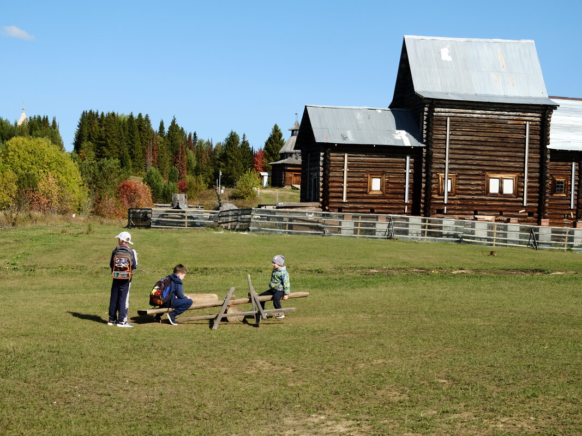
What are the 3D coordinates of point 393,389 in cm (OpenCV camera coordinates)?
(142, 239, 926)

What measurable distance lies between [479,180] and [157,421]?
123 feet

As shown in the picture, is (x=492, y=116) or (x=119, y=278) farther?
(x=492, y=116)

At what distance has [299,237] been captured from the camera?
3413 cm

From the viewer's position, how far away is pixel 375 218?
1459 inches

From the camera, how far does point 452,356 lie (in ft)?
36.8

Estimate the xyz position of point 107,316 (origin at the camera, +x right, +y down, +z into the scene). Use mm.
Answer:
(-4113, 2203, 14849)

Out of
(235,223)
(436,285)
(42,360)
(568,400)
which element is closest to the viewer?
(568,400)

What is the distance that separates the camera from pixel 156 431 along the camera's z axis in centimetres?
762

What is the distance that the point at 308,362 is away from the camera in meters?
10.8

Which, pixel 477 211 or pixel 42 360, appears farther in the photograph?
pixel 477 211

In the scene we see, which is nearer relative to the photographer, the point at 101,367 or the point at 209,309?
the point at 101,367

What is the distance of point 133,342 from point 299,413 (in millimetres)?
4749

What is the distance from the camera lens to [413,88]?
43.7 metres

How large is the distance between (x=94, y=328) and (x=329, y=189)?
29.6 meters

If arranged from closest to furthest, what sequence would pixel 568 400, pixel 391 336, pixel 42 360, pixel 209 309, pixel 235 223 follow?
pixel 568 400 → pixel 42 360 → pixel 391 336 → pixel 209 309 → pixel 235 223

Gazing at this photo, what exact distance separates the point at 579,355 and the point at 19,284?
16913mm

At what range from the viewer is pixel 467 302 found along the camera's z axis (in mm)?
18084

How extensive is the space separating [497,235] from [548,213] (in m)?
10.4

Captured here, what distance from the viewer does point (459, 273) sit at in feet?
83.9

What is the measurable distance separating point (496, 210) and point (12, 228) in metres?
29.0

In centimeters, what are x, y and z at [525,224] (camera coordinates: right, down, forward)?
(1368, 40, 3891)

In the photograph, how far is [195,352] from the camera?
11321 mm
